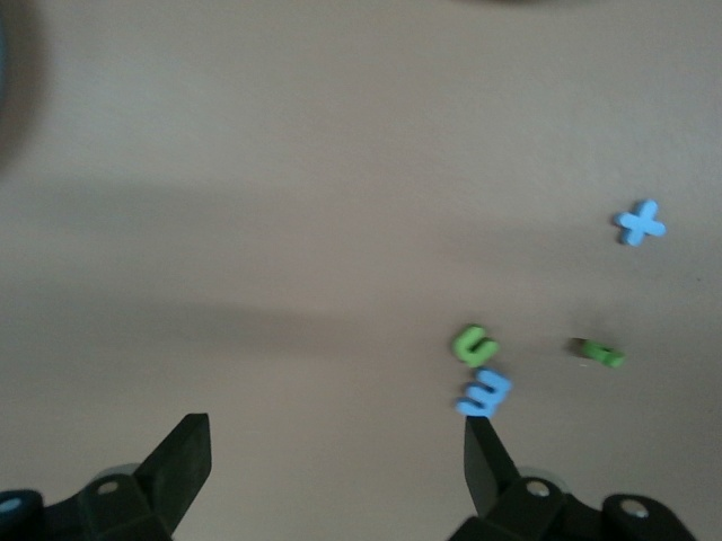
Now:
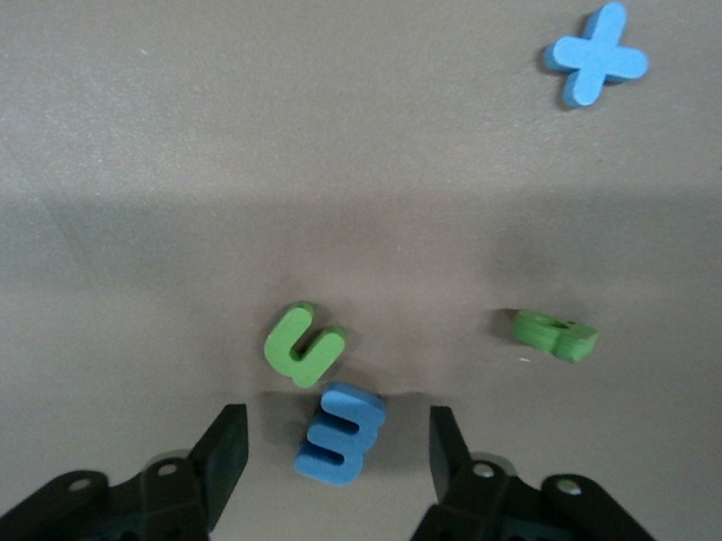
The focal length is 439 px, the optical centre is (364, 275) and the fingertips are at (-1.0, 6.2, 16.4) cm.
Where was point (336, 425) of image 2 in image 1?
[484, 388]
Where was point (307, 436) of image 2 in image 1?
[465, 393]
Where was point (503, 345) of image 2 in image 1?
[573, 357]
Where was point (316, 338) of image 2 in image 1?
[483, 343]
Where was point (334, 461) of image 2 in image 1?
[478, 407]
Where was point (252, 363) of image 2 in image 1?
[441, 352]
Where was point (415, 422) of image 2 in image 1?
[523, 391]
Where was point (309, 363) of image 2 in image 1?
[478, 355]
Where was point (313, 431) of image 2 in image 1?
[470, 390]
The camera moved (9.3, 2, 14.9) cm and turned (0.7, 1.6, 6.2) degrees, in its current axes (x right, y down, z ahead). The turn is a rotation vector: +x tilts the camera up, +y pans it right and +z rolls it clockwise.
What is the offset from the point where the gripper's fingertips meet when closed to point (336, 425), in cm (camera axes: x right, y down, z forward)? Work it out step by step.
In image 1: (484, 388)
Lens distortion: small
With the camera's turn undone = (484, 388) rotated by (-0.7, -1.6, -6.2) degrees = (483, 380)
Disparity in x = 483 - 336 = 147 px
Pixels from centre = 483 - 364 = 119 px
Depth = (focal length * move right - pixels from centre * move ahead) / disparity = (439 * 9.3 - 119 * 14.9) / 147 = (4082.7 - 1773.1) / 147 = 2309.6 / 147 = 15.7 cm
Right of the camera = (x - centre x) * depth / focal length = (336 - 364) * 15.7 / 439 = -1.0 cm
Down from the camera = (y - centre y) * depth / focal length = (425 - 275) * 15.7 / 439 = 5.4 cm
Offset = (right, down, depth) - fingertips = (-1.0, 5.4, 15.7) - (-1.0, 6.2, 16.4) = (0.0, -0.8, -0.7) cm
Is that point where the fingertips would close? yes
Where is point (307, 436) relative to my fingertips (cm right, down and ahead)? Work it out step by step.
In image 1: (465, 393)
Lens distortion: small
With the camera's turn undone = (465, 393) rotated by (-0.7, -1.6, -6.2) degrees = (465, 387)
Disparity in x = 465 - 307 = 158 px
Pixels from centre = 465 - 364 = 101 px
Depth = (focal length * move right - pixels from centre * move ahead) / disparity = (439 * 9.3 - 101 * 14.9) / 158 = (4082.7 - 1504.9) / 158 = 2577.8 / 158 = 16.3 cm
Right of the camera = (x - centre x) * depth / focal length = (307 - 364) * 16.3 / 439 = -2.1 cm
Down from the camera = (y - centre y) * depth / focal length = (436 - 275) * 16.3 / 439 = 6.0 cm
Offset = (right, down, depth) - fingertips = (-2.1, 6.0, 16.3) - (-1.0, 6.2, 16.4) = (-1.1, -0.2, -0.1) cm
Is that point where the fingertips would close? yes
